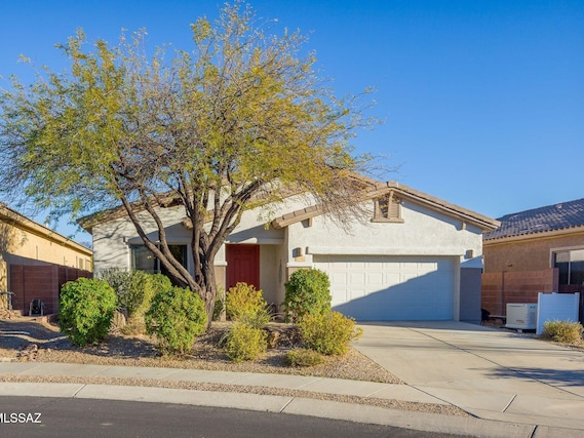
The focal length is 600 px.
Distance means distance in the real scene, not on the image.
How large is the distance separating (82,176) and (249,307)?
15.5ft

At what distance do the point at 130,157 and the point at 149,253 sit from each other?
22.1 ft

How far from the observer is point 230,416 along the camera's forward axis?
832 cm

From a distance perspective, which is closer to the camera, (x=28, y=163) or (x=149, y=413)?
(x=149, y=413)

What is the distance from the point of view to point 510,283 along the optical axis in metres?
19.6

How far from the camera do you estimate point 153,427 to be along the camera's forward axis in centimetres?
769

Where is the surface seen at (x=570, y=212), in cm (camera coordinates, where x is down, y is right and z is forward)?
(-22, 1010, 2192)

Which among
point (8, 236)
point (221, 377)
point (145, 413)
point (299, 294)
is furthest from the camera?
point (8, 236)

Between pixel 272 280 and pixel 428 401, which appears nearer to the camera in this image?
pixel 428 401

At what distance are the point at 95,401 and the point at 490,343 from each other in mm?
9278

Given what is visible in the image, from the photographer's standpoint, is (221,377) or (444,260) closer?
(221,377)

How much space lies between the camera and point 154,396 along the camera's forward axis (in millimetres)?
9365

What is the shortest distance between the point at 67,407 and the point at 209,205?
10207mm

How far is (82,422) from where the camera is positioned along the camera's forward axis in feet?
25.9

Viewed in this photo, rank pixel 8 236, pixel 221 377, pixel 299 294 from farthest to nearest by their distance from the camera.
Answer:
1. pixel 8 236
2. pixel 299 294
3. pixel 221 377

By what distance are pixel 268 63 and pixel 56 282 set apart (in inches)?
456

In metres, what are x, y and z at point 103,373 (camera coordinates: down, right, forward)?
(2.80, -3.41, 10.74)

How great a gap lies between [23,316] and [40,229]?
4656 mm

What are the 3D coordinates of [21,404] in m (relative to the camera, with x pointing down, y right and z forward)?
(2.75, -4.01, 8.78)

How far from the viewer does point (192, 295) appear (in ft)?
39.1

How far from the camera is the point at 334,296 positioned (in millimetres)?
18123

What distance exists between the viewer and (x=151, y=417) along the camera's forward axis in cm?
814

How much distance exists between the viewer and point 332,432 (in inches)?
301
